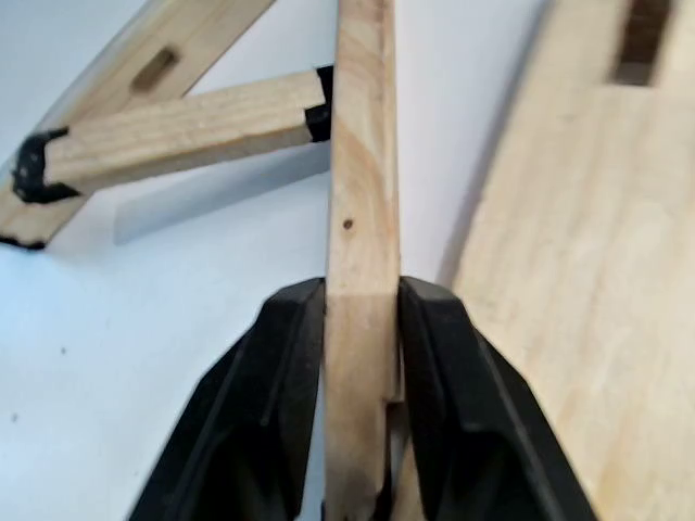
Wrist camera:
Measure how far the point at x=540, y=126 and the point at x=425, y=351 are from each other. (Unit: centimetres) 9
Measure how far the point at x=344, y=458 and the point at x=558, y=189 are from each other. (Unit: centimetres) 10
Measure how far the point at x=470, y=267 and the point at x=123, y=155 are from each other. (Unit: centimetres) 13
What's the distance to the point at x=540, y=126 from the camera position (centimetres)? 10
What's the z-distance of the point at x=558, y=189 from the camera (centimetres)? 10
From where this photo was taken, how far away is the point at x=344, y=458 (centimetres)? 8
